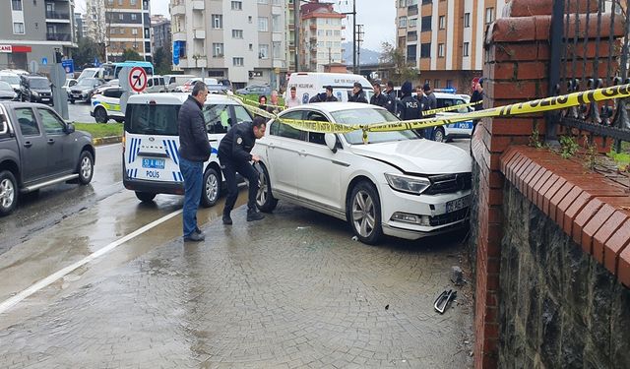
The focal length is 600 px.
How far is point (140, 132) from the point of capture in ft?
32.9

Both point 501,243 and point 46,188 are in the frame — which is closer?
point 501,243

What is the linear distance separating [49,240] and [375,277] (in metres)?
4.70

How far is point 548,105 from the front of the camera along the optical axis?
306cm

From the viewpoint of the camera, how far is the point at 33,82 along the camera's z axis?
1563 inches

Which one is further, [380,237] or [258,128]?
[258,128]

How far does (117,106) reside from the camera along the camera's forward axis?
1051 inches

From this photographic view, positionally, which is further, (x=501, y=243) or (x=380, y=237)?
(x=380, y=237)

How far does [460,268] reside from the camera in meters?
6.64

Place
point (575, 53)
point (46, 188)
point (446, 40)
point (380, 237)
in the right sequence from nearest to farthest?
1. point (575, 53)
2. point (380, 237)
3. point (46, 188)
4. point (446, 40)

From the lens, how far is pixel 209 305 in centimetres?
577

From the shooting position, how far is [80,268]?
7.01 meters

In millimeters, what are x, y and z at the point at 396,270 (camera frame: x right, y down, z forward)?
(913, 963, 6715)

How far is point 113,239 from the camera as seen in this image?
27.1 ft

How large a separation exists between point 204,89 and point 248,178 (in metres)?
1.68

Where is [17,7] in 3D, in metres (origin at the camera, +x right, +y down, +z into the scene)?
(-37.76, -22.47, 75.75)

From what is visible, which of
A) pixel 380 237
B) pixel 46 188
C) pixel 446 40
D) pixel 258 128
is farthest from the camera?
pixel 446 40

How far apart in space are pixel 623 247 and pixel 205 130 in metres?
7.00

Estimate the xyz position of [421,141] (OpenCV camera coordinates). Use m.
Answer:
(1.56, -0.63, 8.73)

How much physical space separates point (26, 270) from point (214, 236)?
2393 mm

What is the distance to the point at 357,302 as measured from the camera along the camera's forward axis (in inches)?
228

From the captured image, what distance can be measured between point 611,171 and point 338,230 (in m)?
6.08

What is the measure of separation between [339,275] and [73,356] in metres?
2.88
